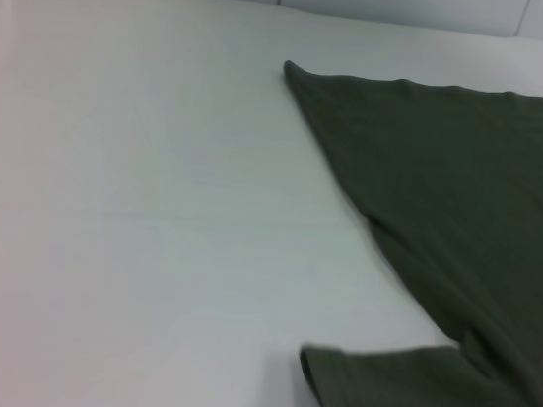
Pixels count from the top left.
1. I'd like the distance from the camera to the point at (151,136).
0.467 meters.
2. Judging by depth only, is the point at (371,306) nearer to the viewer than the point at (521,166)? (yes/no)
Yes.
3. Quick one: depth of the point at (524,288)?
0.375 meters.
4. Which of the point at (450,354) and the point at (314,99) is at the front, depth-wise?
The point at (450,354).
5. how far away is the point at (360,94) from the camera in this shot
0.629 meters.
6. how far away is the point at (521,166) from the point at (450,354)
0.287 meters.
